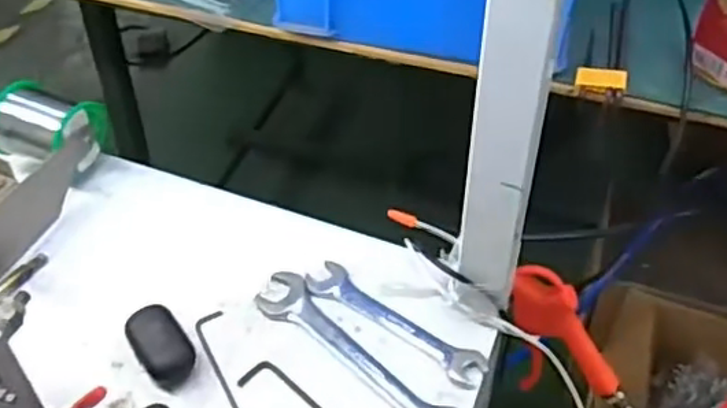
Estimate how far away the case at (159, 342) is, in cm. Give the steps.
Edge pixels: (136, 311), (185, 382)
Actual size across the view ≈ 6.4 cm
Apparent size = sqrt((185 - 136)^2 + (382 - 311)^2) = 86 px
Focal length ≈ 760 px
Depth = focal length * actual size / apparent size = 760 * 6.4 / 86 = 56.6 cm
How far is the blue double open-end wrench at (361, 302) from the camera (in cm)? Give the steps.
Edge pixels: (308, 275), (480, 382)
Actual size across the view ≈ 15.8 cm
Apparent size = sqrt((480 - 308)^2 + (382 - 275)^2) = 203 px
Depth = focal length * actual size / apparent size = 760 * 15.8 / 203 = 59.2 cm
